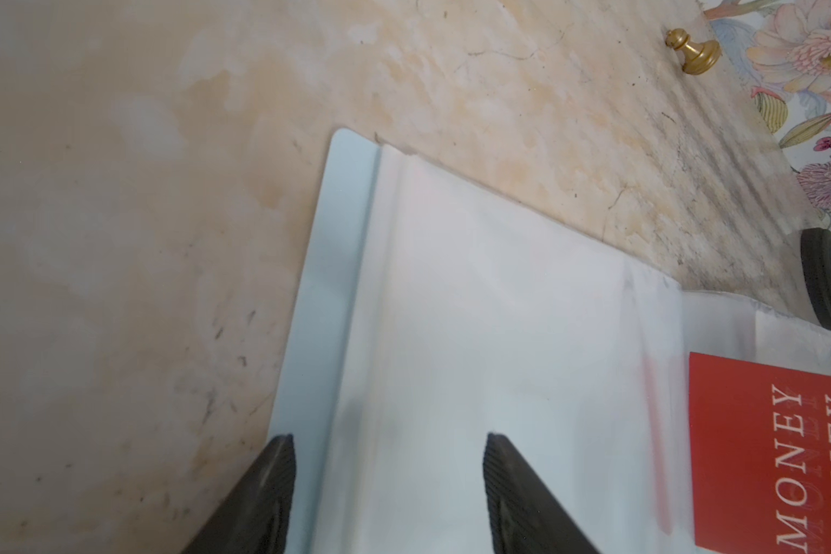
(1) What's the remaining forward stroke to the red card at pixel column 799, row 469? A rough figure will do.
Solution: 5 cm
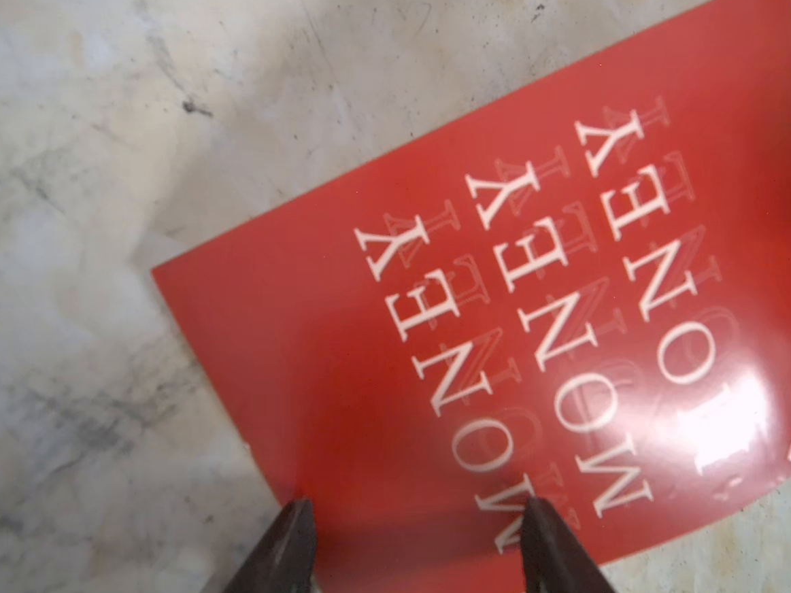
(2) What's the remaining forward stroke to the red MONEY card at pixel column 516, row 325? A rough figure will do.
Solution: 2 cm
